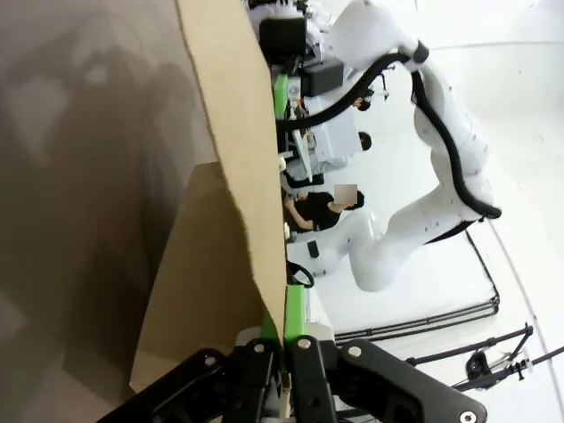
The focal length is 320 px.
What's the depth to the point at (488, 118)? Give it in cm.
388.2 cm
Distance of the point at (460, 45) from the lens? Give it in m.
3.329 m
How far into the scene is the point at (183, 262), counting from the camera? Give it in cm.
20.4 cm
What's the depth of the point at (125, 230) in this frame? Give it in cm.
24.3 cm
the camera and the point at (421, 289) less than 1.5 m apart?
no
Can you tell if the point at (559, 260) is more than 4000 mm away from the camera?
no
